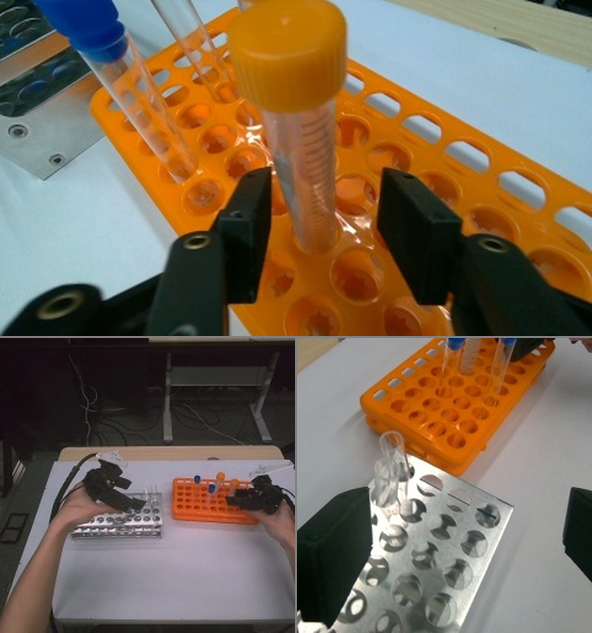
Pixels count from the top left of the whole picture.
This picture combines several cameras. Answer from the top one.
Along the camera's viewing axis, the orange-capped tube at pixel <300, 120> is 5.7 centimetres out.
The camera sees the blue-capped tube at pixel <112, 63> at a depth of 8.6 centimetres.
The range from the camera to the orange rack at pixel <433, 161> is 12.7 centimetres.
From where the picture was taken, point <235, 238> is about 6.8 centimetres away.
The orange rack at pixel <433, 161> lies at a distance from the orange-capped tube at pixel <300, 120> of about 9.1 centimetres.
